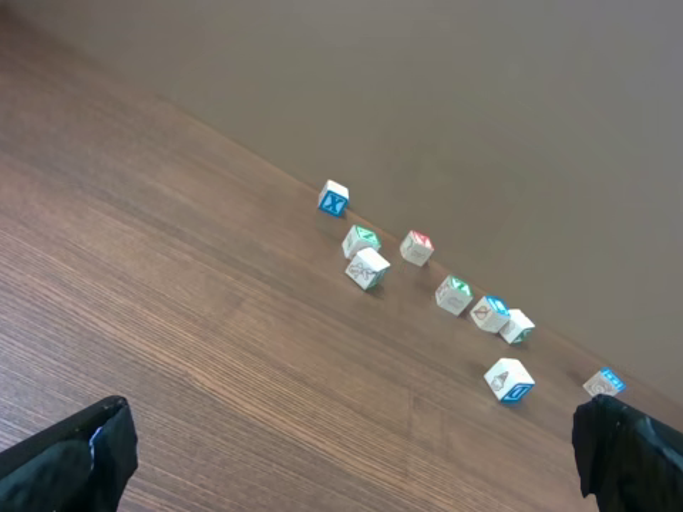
- what depth is the blue-faced cube at (508, 377) at
Report lengths in m. Number only.
= 0.447
- Width of the pale cube at (369, 265) please. Report lengths in m. Number only.
= 0.035
- the blue-faced cube at (508, 377) how wide
Report lengths in m. Number only.
= 0.040
- As seen in the photo, which lies farther from the camera: the pale cube at (369, 265) or the circle-marked cube at (490, 313)?
= circle-marked cube
